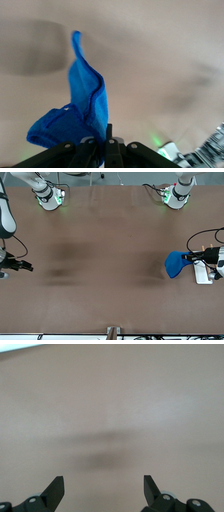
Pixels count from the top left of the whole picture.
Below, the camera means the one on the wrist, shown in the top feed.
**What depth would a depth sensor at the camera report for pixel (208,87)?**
83.5 cm

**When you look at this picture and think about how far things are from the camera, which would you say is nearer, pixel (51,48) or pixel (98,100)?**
pixel (98,100)

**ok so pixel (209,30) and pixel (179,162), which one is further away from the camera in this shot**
pixel (179,162)

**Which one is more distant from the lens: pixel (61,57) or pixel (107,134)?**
pixel (61,57)

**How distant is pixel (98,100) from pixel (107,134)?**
4.0 cm

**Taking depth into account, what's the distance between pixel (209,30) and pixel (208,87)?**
40.6 cm

